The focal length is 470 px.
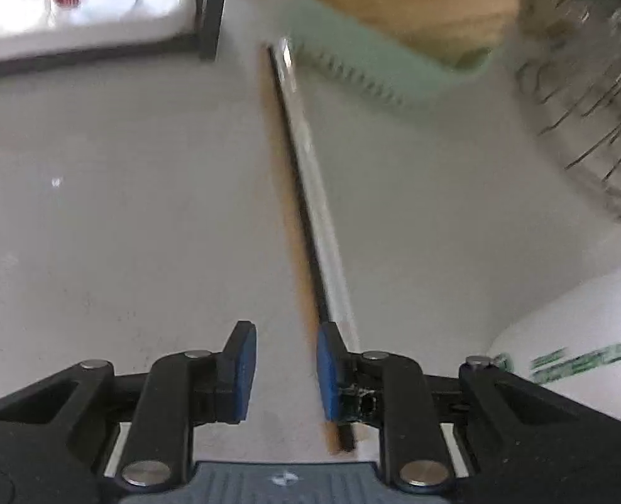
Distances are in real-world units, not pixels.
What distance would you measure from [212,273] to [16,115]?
0.479 ft

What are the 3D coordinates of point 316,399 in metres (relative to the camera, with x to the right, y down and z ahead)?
(0.003, 0.066, 0.206)

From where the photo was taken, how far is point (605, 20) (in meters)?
0.263

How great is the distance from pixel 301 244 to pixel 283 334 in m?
0.047

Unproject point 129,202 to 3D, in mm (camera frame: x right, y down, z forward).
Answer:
(-89, -24, 220)

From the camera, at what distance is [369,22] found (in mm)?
253

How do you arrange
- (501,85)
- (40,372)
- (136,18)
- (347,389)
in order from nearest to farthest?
(347,389)
(40,372)
(136,18)
(501,85)

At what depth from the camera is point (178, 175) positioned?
0.764 feet

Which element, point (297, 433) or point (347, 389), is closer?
point (347, 389)

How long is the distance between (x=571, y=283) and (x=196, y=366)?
26.4 centimetres

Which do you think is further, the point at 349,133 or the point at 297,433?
the point at 349,133

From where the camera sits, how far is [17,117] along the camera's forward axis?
8.64 inches

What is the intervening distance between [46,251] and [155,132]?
0.285ft

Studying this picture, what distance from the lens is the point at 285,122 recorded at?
0.265m

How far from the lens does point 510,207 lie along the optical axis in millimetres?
287

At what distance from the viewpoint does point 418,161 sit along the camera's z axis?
0.917ft

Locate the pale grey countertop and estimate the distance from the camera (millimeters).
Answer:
(37,219), 202 millimeters

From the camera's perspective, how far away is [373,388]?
0.330 feet
